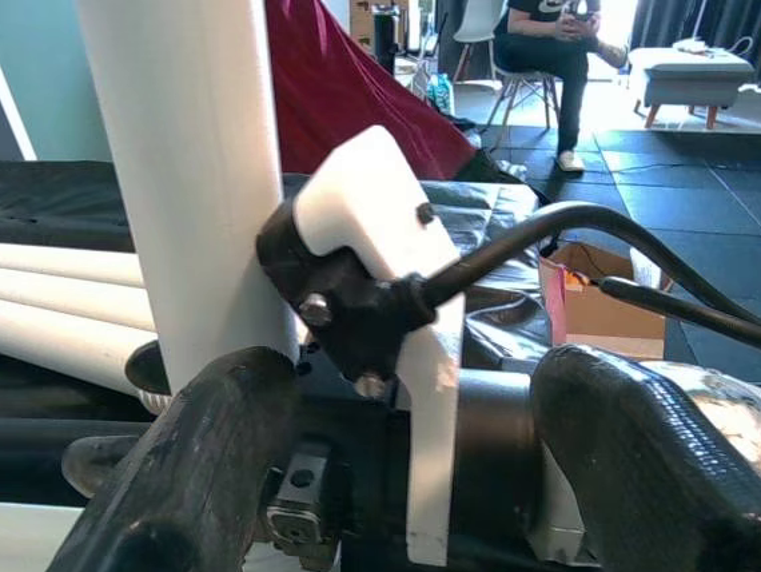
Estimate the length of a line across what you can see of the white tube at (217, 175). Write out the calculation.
Physical span ≈ 3.5 cm
Endpoints: (123, 196), (278, 162)
Apparent span = √((278 - 123)² + (196 - 162)²) = 159 px
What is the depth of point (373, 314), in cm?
9.8
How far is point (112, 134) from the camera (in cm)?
11.1
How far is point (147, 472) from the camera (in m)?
0.06
